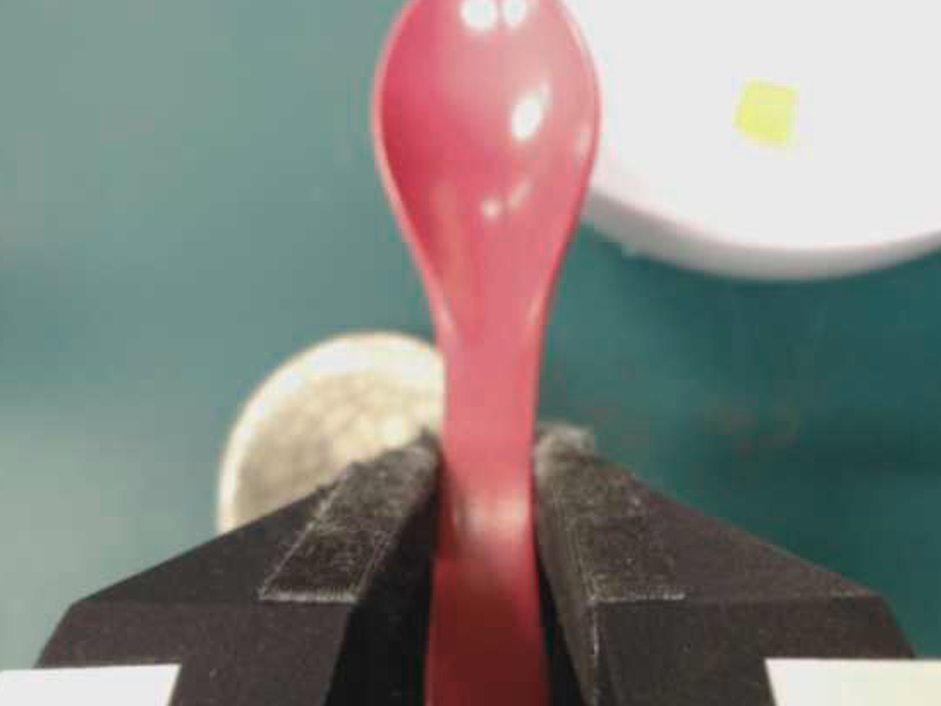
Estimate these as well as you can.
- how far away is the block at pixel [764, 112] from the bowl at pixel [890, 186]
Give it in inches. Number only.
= 1.4
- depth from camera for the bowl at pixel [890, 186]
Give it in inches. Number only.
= 10.6
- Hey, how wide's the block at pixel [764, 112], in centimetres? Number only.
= 1.4
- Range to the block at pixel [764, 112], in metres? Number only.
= 0.275
